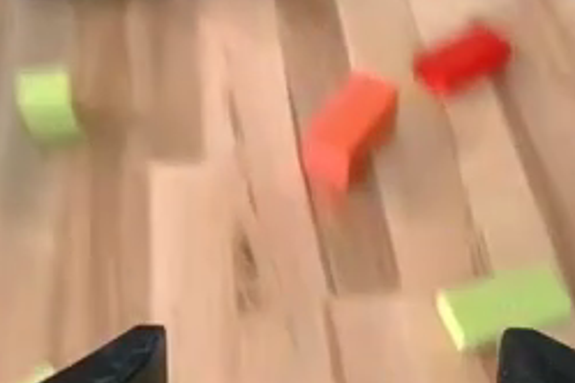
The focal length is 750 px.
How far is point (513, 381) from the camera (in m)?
0.102
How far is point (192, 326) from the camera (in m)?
0.381
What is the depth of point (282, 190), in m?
0.432
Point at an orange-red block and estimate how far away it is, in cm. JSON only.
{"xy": [354, 121], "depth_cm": 42.5}
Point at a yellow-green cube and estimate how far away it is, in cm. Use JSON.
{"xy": [518, 298], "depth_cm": 37.5}
